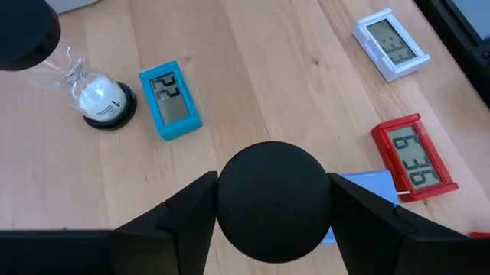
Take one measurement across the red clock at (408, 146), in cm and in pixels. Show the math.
True size: about 6.2 cm
Endpoints: (396, 118), (431, 196)
Apparent size = sqrt((431 - 396)^2 + (196 - 118)^2) = 85 px
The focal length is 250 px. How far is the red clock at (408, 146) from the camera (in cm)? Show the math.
Distance = focal length * true size / apparent size = 250 * 6.2 / 85 = 18.2 cm
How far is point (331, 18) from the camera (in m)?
0.25
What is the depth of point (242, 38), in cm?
24.1
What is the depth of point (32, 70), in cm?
13.4
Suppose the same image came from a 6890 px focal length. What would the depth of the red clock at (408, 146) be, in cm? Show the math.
Distance = focal length * true size / apparent size = 6890 * 6.2 / 85 = 502.6 cm
